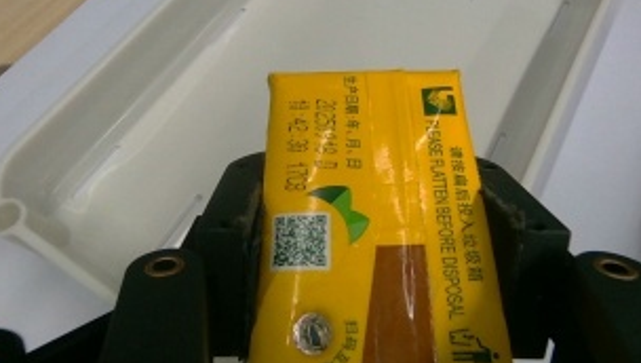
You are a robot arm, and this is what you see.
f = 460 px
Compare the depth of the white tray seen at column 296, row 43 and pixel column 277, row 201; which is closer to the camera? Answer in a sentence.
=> Pretty sure it's pixel column 277, row 201.
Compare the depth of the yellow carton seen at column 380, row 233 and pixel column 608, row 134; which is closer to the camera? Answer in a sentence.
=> Pretty sure it's the yellow carton seen at column 380, row 233.
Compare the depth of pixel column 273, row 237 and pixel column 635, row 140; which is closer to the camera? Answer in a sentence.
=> Pretty sure it's pixel column 273, row 237.
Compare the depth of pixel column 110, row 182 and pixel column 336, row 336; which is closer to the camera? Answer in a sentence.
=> Pretty sure it's pixel column 336, row 336.
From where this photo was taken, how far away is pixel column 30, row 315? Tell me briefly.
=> About 21.1 centimeters.
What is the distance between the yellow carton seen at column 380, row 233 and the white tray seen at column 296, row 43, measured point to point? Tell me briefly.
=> Close to 21.2 centimeters.
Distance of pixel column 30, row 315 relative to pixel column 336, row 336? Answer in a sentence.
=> They're about 19.3 centimeters apart.
